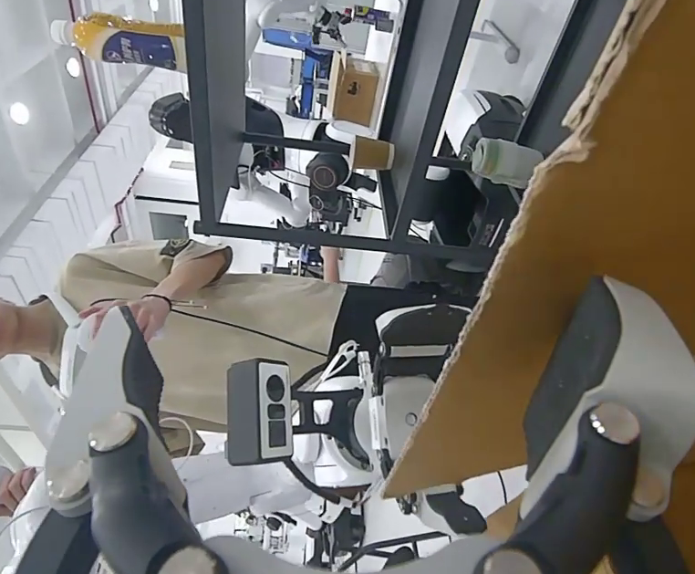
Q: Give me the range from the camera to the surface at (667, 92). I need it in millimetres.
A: Approximately 83 mm.
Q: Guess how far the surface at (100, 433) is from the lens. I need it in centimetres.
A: I'd say 8.0 cm.
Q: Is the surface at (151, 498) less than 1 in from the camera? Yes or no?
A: no
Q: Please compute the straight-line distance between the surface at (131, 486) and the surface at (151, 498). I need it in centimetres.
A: About 0.4 cm.
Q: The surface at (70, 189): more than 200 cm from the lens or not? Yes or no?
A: yes
